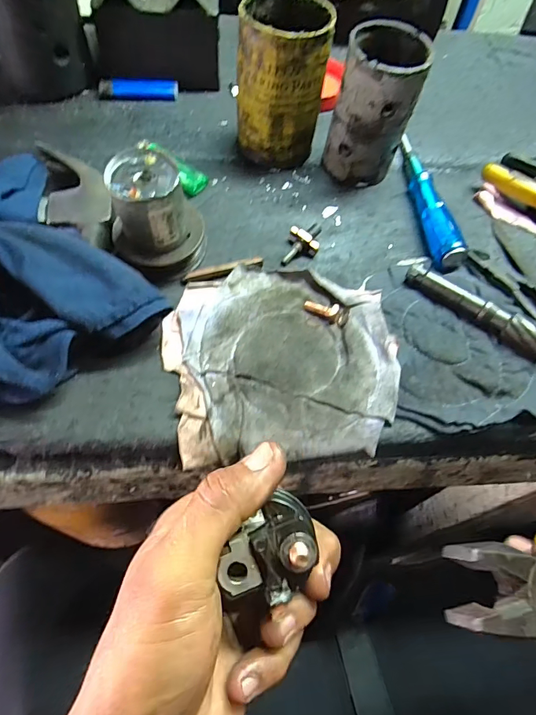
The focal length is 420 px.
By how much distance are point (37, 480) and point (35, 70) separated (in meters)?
0.394

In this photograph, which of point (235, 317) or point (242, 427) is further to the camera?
point (235, 317)

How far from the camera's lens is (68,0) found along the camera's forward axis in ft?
1.279

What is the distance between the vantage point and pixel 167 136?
0.420m

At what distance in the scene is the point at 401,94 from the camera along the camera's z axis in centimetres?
33.2

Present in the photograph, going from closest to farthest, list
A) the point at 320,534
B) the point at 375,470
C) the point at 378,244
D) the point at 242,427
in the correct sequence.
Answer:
the point at 320,534 < the point at 242,427 < the point at 375,470 < the point at 378,244

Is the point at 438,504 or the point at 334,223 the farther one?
the point at 438,504

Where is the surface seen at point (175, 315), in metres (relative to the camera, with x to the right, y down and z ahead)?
(-0.071, -0.032, 0.323)

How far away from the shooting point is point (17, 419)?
0.897 ft

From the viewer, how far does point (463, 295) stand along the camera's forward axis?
32.3 cm

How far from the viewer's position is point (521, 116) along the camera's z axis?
19.18 inches

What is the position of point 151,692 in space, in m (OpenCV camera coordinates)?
(-0.040, 0.115, 0.144)

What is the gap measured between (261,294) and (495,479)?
9.68 inches

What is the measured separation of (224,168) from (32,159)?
168 millimetres

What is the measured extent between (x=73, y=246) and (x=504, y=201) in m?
0.389

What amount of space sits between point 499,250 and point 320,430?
245mm

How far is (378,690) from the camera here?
1.233 feet

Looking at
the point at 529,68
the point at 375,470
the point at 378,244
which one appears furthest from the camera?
the point at 529,68

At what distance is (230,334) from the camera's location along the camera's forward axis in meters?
0.312

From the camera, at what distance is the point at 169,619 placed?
0.148 m

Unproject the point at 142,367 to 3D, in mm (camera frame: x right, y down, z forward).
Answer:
(-91, 7, 303)

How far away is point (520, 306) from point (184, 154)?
0.335 meters
